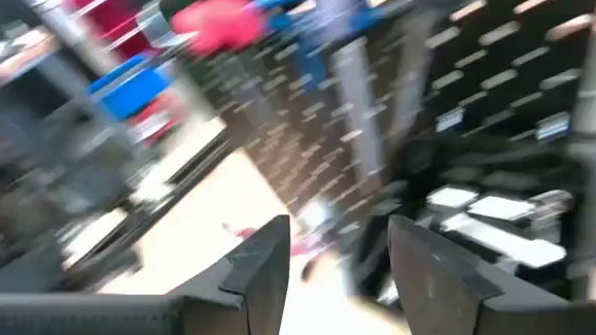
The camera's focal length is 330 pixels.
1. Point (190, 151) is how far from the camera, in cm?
Estimated at 84.4 centimeters.
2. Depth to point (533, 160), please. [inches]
Estimated at 6.8 inches.
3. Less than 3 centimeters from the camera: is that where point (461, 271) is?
No
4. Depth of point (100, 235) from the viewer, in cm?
76.4 centimeters, roughly.
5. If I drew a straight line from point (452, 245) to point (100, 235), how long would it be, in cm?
Around 85.0 centimeters.
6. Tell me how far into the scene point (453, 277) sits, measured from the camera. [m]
0.065 meters, roughly.
